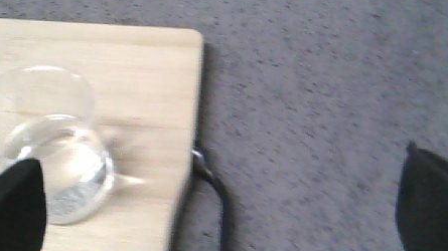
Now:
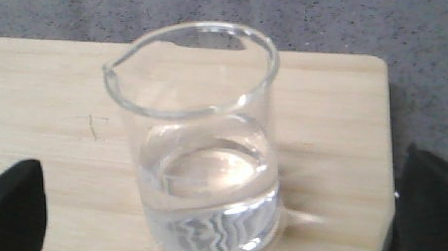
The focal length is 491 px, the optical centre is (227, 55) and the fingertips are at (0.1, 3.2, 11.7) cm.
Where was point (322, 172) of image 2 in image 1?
[144, 142]
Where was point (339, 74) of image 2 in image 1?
[165, 51]
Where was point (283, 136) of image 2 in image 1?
[118, 112]
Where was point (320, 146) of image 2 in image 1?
[145, 119]
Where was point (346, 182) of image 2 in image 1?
[160, 149]
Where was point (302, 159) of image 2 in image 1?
[131, 132]
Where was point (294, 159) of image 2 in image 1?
[126, 132]
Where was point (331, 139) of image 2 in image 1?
[153, 113]
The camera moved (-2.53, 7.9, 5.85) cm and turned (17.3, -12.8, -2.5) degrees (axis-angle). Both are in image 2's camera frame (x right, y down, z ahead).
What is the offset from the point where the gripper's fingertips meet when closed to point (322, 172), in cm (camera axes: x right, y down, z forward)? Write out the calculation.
Same point in image 1: (144, 142)
Lens distortion: small
Without the rotation = (144, 142) rotated by (-17.3, 12.8, 2.5) degrees = (245, 305)
Disparity in y = 305 - 172 = 133 px
Pixels from centre = 305 - 55 = 250 px
Depth = (focal length * move down - pixels from centre * move ahead) / disparity = (491 * 7.9 - 250 * 5.85) / 133 = (3878.9 - 1462.5) / 133 = 2416.4 / 133 = 18.2 cm
Right of the camera = (x - centre x) * depth / focal length = (322 - 227) * 18.2 / 491 = 3.5 cm
Down from the camera = (y - centre y) * depth / focal length = (172 - 55) * 18.2 / 491 = 4.3 cm
Offset = (right, down, depth) - fingertips = (3.5, 4.3, 18.2) - (0.1, 3.2, 11.7) = (3.4, 1.1, 6.5) cm
Between the fingers? no
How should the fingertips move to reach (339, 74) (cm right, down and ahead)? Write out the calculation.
Same point in image 1: (165, 51)
Lens distortion: small
Without the rotation = (165, 51) rotated by (-17.3, 12.8, 2.5) degrees = (273, 204)
Disparity in y = 204 - 74 = 130 px
Pixels from centre = 204 - 55 = 149 px
Depth = (focal length * move down - pixels from centre * move ahead) / disparity = (491 * 7.9 - 149 * 5.85) / 130 = (3878.9 - 871.65) / 130 = 3007.25 / 130 = 23.1 cm
Right of the camera = (x - centre x) * depth / focal length = (339 - 227) * 23.1 / 491 = 5.3 cm
Down from the camera = (y - centre y) * depth / focal length = (74 - 55) * 23.1 / 491 = 0.9 cm
Offset = (right, down, depth) - fingertips = (5.3, 0.9, 23.1) - (0.1, 3.2, 11.7) = (5.2, -2.3, 11.4) cm
Between the fingers? no
